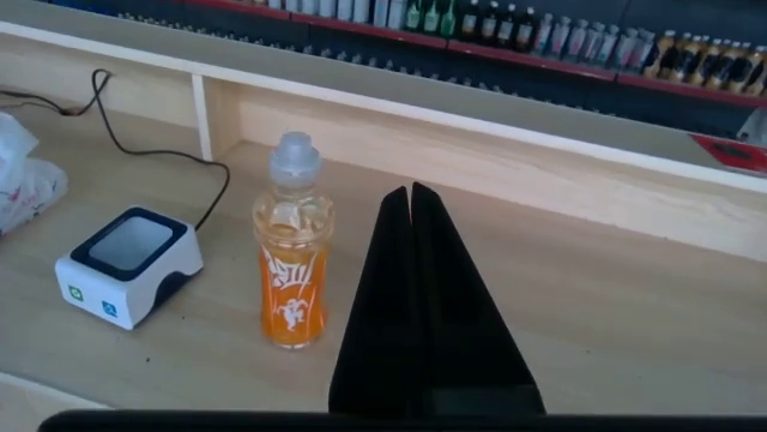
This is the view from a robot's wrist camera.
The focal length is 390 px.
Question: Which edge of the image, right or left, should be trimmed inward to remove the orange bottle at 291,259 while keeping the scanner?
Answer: Right.

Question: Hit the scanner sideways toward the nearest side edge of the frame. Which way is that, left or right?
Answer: Left.

